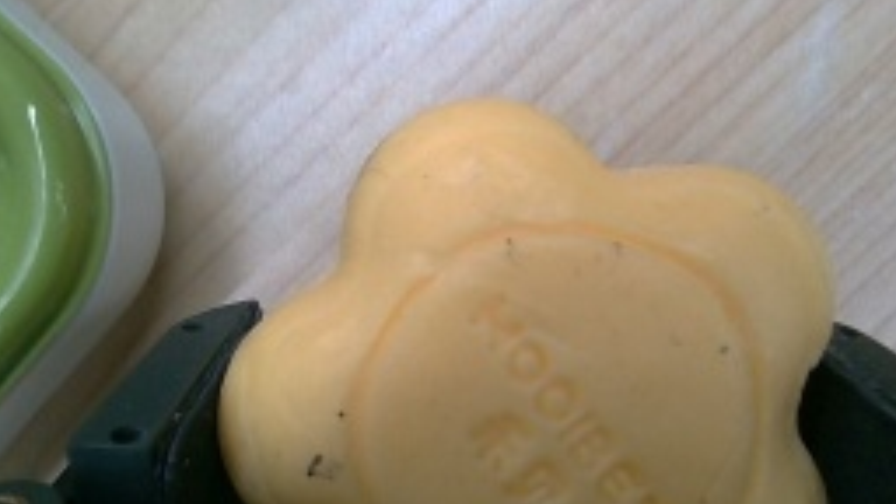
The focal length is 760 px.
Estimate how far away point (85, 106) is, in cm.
9.2
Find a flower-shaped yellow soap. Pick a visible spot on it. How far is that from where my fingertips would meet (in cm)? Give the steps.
Where the fingertips would meet: pixel (495, 397), depth ≈ 11.4 cm
Flower-shaped yellow soap: pixel (509, 407), depth ≈ 6.8 cm
Forward = object depth - fingertip depth = 6.8 - 11.4 = -4.6 cm
Right of the fingertips ≈ -0.3 cm
Down from the fingertips ≈ -0.2 cm
Total distance = sqrt(forward^2 + right^2 + down^2) = sqrt((-4.6)^2 + (-0.3)^2 + (-0.2)^2) = 4.6 cm
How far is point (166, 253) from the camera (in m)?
0.122
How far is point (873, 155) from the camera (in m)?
0.117
